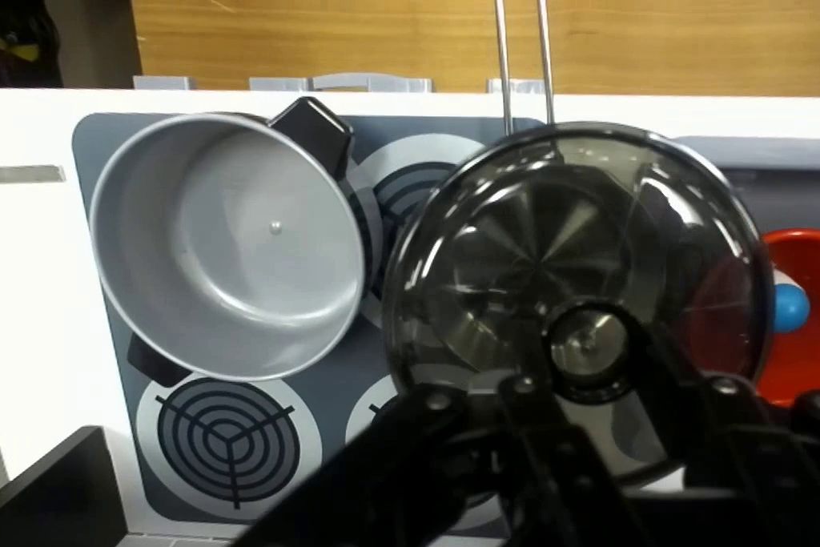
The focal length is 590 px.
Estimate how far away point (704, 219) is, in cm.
16.8
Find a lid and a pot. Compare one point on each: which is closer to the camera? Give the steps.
Lid: at (588, 213), depth ≈ 16.7 cm
Pot: at (235, 229), depth ≈ 31.9 cm
Compare the depths: 16.7 < 31.9
Answer: lid
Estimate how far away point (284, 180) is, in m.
0.308
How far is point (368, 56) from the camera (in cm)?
76.3
